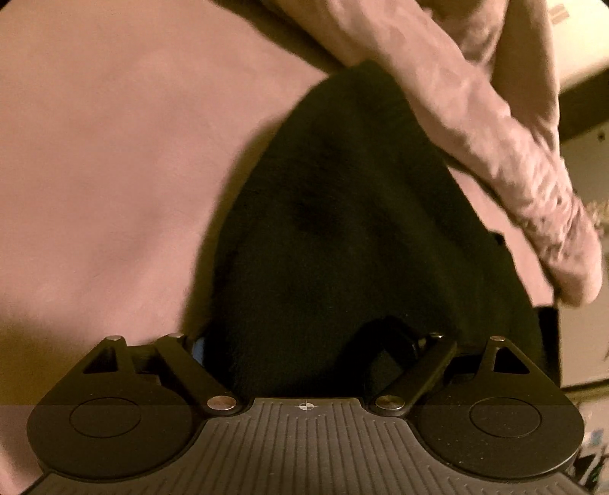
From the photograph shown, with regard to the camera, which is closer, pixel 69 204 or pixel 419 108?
pixel 69 204

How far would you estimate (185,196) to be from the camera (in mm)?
154

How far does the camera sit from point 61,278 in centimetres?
10.4

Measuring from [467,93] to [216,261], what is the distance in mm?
359

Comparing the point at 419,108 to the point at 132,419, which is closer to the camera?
the point at 132,419

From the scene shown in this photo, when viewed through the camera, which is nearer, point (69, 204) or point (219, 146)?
point (69, 204)

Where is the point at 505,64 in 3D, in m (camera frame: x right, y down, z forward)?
(0.417, -0.393, 0.389)

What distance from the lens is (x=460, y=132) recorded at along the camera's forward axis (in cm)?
30.7

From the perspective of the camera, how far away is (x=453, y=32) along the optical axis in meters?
0.36

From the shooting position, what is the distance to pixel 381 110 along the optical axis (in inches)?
7.41

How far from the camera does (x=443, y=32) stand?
11.40 inches

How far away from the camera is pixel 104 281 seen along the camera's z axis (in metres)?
0.12

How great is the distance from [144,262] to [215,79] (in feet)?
0.50

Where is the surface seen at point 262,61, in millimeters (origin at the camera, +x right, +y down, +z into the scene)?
(-39, -177, 221)

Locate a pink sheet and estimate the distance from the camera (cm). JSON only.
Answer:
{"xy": [114, 152], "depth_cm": 13.4}

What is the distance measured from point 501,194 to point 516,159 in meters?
0.08

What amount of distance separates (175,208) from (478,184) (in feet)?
1.43

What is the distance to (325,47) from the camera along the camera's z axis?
256mm
